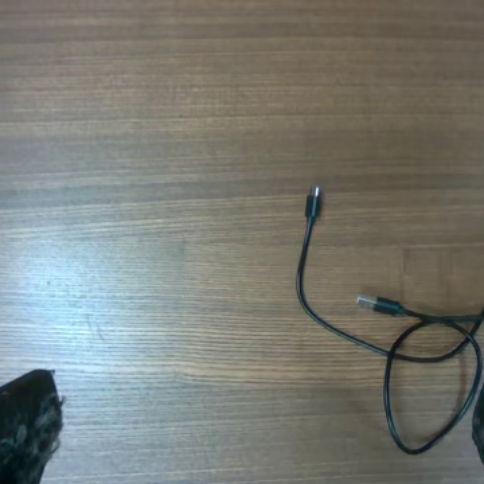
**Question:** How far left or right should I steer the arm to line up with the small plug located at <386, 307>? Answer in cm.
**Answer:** It's 8.3 cm to the right.

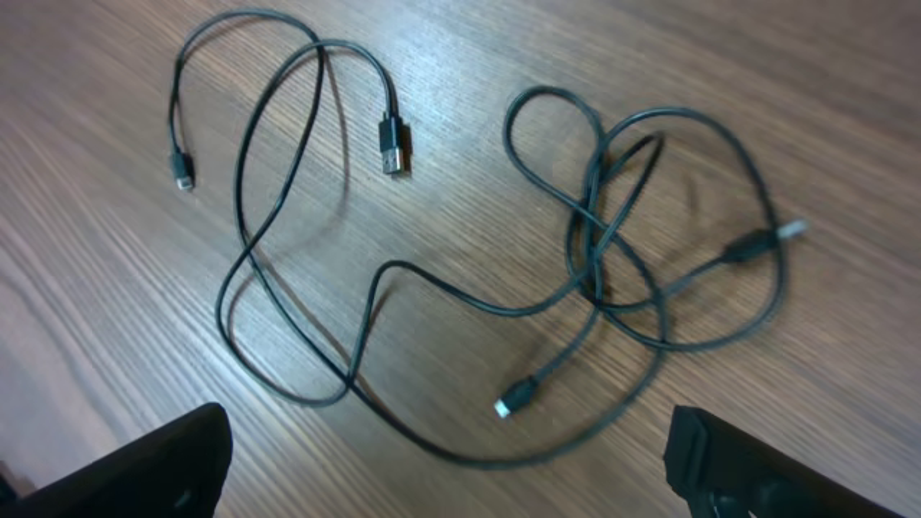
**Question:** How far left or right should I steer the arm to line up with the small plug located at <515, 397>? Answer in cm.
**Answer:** It's 2.9 cm to the right.

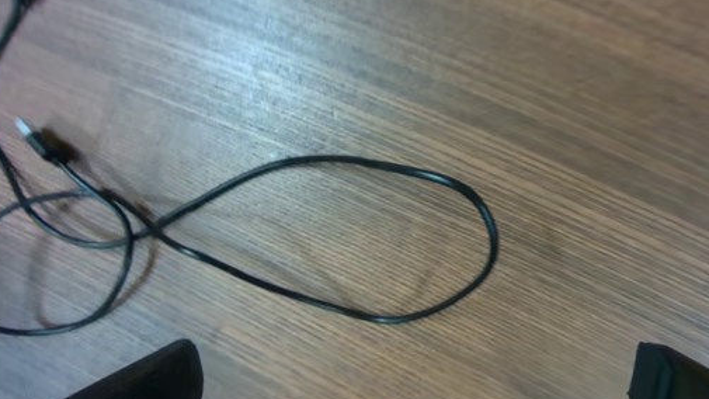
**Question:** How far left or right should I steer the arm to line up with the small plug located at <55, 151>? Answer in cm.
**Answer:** It's 19.2 cm to the left.

